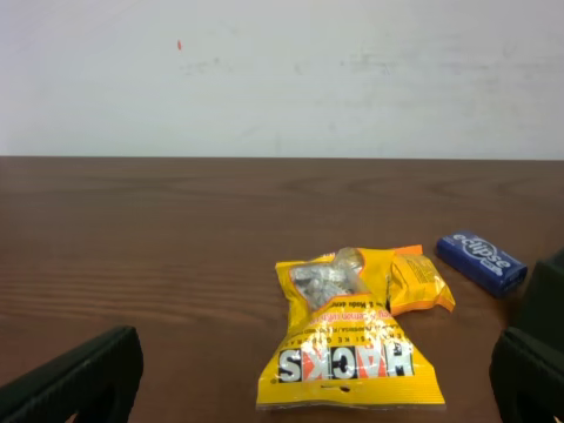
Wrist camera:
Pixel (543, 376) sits 70 mm from the camera.
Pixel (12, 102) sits 625 mm from the camera.
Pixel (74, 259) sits 410 mm from the camera.
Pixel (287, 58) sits 542 mm from the camera.
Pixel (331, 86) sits 556 mm from the camera.
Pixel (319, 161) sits 601 mm from the camera.
